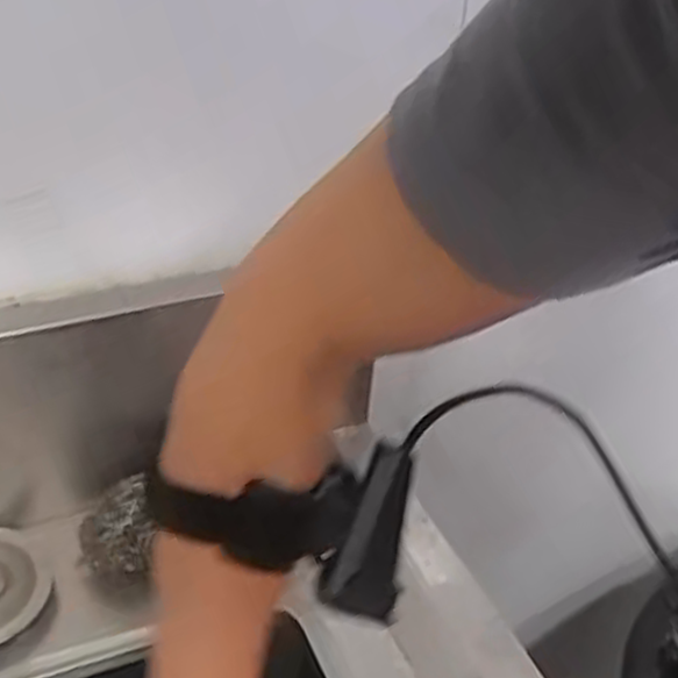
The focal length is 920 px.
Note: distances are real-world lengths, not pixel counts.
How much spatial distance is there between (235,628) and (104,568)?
176 millimetres

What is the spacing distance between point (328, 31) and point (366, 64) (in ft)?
0.131

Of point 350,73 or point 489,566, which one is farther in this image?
point 489,566

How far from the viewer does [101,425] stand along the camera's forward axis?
0.544 metres

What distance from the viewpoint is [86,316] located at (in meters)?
0.498

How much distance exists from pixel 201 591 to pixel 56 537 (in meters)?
0.216

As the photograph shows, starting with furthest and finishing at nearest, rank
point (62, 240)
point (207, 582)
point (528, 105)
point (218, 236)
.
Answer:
1. point (218, 236)
2. point (62, 240)
3. point (207, 582)
4. point (528, 105)

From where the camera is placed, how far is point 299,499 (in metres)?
0.361

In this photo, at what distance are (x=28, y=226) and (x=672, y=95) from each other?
0.360 m

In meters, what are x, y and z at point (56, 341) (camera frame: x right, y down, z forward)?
(-0.155, 0.001, 0.497)

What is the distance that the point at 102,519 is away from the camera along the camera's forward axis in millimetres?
522

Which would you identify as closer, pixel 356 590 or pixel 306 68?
pixel 356 590

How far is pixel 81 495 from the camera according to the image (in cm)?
57.2

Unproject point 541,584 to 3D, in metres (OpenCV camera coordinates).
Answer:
(0.220, 0.267, 1.012)

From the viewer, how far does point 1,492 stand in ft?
1.811

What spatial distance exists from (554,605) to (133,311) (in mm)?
705

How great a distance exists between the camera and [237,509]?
0.354 meters

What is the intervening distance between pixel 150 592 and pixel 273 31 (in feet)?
1.070

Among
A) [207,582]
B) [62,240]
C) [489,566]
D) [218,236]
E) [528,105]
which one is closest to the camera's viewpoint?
[528,105]

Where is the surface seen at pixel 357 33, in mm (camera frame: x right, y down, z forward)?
(10, -172, 518)

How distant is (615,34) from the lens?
216 mm

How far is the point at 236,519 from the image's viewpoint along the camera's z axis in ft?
1.164

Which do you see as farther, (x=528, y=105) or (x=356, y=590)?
(x=356, y=590)
